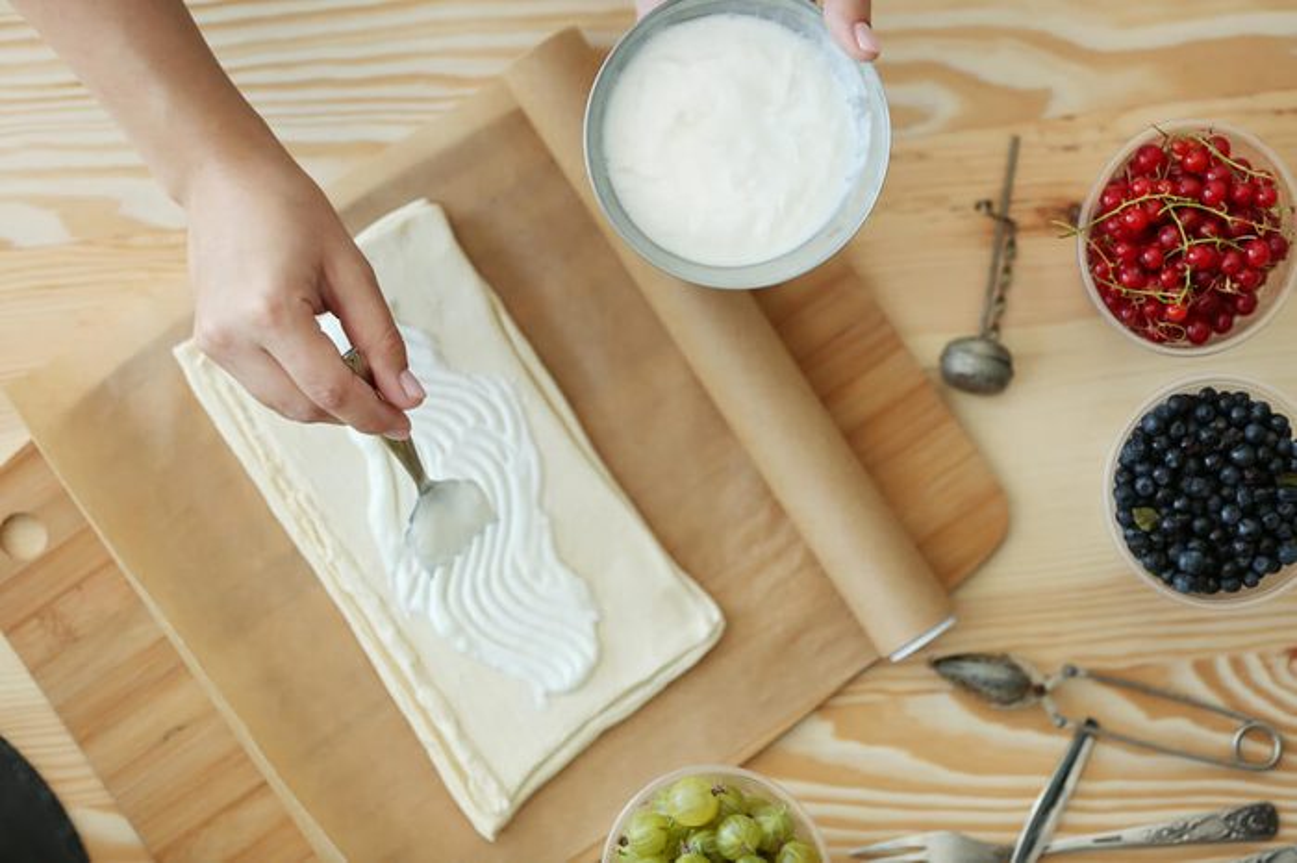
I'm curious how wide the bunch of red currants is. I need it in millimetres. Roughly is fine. 85 mm, roughly.
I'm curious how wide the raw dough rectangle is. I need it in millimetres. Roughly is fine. 126 mm, roughly.
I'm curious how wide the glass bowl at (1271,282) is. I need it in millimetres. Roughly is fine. 98 mm, roughly.
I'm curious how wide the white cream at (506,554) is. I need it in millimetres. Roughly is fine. 71 mm, roughly.
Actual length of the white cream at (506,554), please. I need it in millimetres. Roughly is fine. I'd say 167 mm.
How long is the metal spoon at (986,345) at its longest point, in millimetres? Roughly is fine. It measures roughly 109 mm.
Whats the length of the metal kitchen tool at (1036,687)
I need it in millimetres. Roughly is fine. I make the metal kitchen tool at (1036,687) about 152 mm.
